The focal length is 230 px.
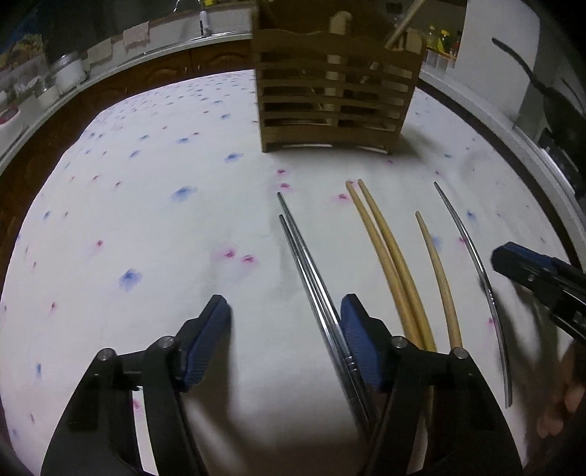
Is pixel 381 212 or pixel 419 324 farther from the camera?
pixel 381 212

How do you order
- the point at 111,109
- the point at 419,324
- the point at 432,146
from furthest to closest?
the point at 111,109
the point at 432,146
the point at 419,324

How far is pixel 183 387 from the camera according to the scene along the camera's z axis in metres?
0.063

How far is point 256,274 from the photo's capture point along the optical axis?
13.3cm

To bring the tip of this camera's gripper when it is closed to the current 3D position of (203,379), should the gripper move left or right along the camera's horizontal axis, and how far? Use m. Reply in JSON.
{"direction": "left", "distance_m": 0.041}

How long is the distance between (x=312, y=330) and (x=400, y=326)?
54mm

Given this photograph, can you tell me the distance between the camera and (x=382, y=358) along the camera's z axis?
68 mm

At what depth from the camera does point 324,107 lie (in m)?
0.172

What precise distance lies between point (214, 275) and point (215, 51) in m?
1.203

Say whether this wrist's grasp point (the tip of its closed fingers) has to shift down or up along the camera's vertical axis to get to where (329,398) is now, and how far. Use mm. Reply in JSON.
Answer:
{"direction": "down", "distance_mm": 46}

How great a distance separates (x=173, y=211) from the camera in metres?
0.160

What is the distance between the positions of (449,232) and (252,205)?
0.165m

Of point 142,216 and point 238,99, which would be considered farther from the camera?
point 238,99

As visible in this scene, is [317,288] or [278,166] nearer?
[317,288]

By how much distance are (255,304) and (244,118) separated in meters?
0.223

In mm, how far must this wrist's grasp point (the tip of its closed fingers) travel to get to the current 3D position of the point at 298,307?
13

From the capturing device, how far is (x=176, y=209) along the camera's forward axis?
161 mm

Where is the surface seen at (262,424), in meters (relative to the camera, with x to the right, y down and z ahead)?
(-0.010, 0.092, 0.085)

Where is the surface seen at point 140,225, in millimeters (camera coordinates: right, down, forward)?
(-110, -12, 151)

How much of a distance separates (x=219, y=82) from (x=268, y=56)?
299mm

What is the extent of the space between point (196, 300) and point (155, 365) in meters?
0.061

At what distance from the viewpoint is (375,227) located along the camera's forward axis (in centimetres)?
15.5

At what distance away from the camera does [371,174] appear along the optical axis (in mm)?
187

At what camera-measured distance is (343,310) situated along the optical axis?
11.4 cm

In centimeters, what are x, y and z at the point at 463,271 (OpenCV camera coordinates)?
(14.1, 2.4, 13.3)

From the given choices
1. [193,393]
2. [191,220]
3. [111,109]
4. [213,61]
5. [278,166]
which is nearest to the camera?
[193,393]

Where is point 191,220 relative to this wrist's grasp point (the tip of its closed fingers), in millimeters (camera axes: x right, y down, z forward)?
(-65, -49, 24)
